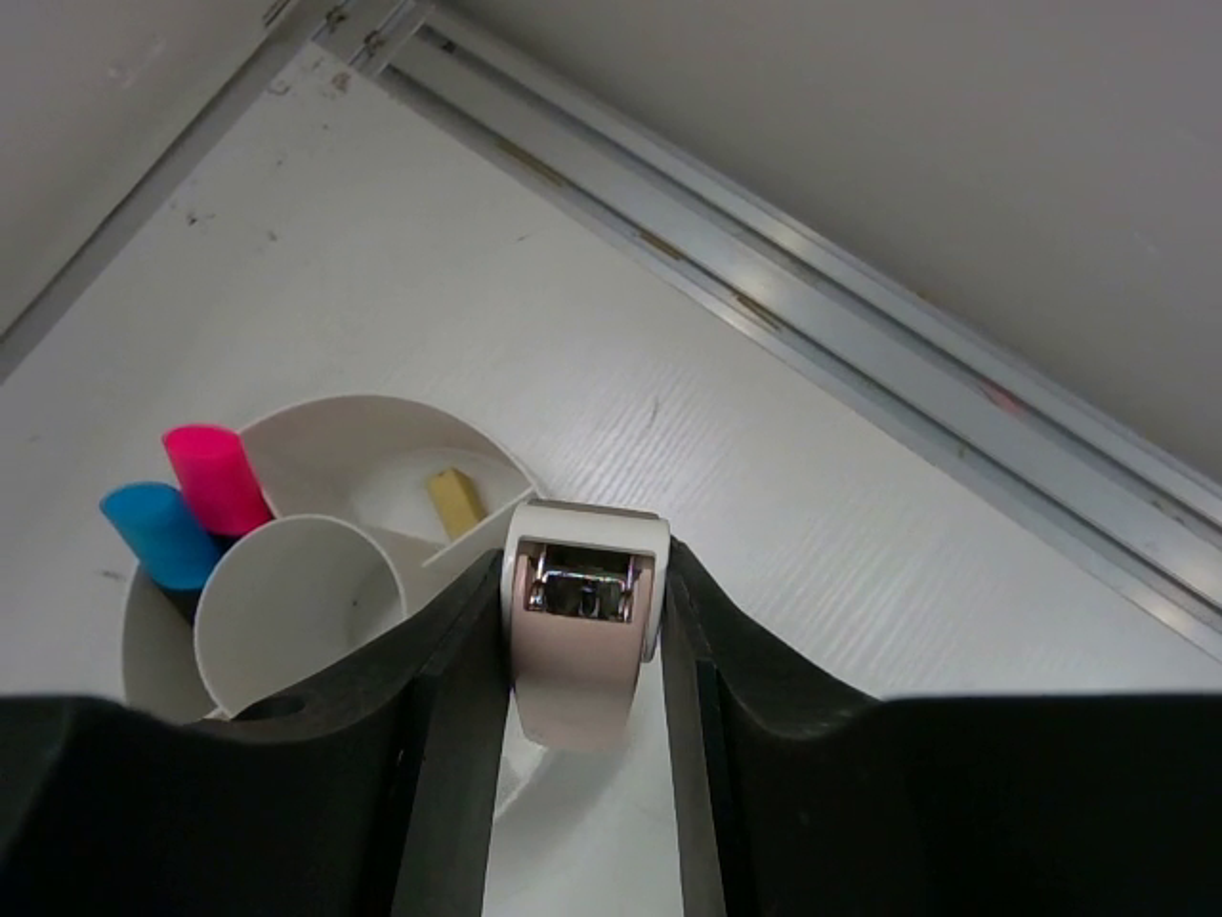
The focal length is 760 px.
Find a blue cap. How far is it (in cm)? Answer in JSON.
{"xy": [146, 511], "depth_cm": 22.2}
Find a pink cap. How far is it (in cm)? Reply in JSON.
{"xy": [205, 453], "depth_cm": 22.4}
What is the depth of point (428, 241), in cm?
36.1
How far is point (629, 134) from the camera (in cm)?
37.8
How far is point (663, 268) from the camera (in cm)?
35.5
